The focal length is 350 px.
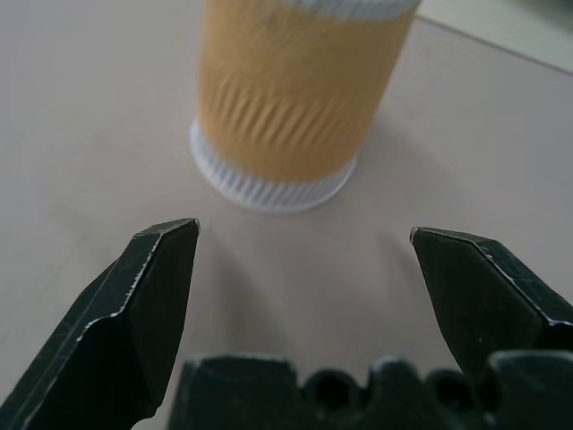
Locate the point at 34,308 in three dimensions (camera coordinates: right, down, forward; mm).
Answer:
(-80, 31, 114)

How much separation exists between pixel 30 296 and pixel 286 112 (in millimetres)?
102

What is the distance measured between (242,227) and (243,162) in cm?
2.8

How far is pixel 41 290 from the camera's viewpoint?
0.12 m

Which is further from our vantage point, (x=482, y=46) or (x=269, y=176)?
(x=482, y=46)

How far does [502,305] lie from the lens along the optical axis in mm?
65

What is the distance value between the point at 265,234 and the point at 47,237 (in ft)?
0.26

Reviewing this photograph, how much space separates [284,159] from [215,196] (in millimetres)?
40

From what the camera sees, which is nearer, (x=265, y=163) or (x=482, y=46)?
(x=265, y=163)

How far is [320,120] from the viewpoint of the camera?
10.3 cm

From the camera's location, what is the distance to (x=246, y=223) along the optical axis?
0.14m

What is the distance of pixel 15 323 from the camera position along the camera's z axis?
11.1cm

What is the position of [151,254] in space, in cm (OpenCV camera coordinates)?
(-2.5, 0.8, 6.9)

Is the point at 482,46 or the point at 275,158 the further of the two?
the point at 482,46

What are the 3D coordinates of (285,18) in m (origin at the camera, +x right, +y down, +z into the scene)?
(0.001, -0.043, 0.078)

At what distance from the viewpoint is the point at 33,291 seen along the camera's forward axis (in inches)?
4.56

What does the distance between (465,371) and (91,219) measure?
12.7cm

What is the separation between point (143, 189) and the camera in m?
0.14

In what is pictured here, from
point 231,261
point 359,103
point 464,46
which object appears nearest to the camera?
point 359,103

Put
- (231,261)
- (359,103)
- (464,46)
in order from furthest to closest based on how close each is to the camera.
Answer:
(464,46) → (231,261) → (359,103)

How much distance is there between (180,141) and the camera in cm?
15.5

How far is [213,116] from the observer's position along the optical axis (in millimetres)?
116

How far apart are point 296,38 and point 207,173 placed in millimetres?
76
